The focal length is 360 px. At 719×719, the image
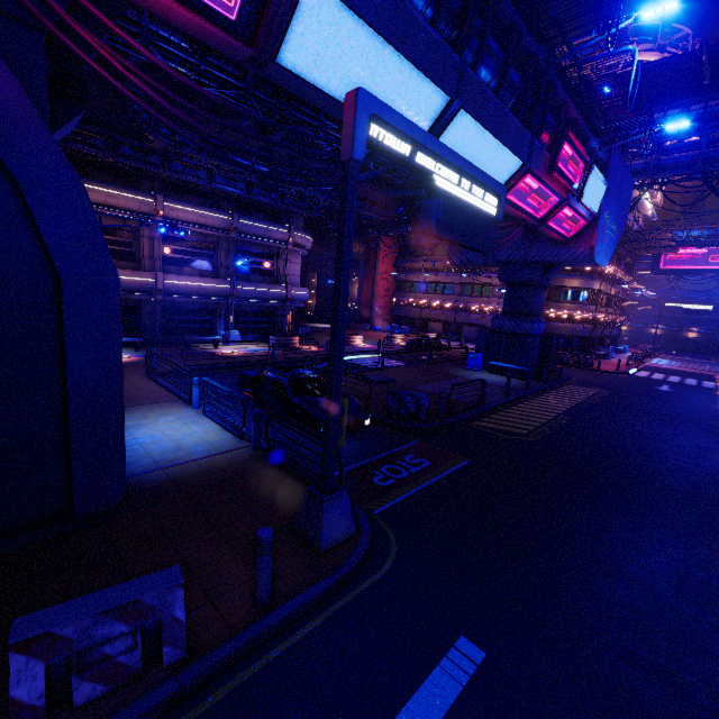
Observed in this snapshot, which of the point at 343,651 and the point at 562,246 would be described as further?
the point at 562,246

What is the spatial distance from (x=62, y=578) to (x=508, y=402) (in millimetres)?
16684

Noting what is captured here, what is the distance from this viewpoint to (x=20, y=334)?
5.50 meters

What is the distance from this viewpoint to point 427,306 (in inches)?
1821

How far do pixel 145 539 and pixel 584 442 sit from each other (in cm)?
1357

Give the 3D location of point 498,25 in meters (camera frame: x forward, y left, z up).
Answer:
(10.50, -4.05, 9.76)

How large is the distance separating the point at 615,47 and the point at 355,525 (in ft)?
126

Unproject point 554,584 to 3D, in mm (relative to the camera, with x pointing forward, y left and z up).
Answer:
(5984, -3245, -3750)

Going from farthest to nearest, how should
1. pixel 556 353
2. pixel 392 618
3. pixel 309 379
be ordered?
pixel 556 353 → pixel 309 379 → pixel 392 618

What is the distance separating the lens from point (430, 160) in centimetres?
673

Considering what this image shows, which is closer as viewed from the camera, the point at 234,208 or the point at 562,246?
the point at 562,246

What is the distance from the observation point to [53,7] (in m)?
4.66

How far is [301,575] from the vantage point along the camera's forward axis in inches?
215

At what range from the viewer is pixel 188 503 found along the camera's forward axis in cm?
701

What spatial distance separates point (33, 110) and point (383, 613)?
28.7ft

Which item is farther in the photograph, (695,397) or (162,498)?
(695,397)

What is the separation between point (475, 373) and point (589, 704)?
66.1ft

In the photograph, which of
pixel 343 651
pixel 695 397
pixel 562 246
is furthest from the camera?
pixel 695 397

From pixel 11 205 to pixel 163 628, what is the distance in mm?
6060

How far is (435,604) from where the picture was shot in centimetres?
538

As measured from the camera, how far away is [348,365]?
924 inches

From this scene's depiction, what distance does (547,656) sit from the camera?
4.72 m

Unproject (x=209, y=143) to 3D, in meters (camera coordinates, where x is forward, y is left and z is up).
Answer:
(17.42, 7.27, 10.48)
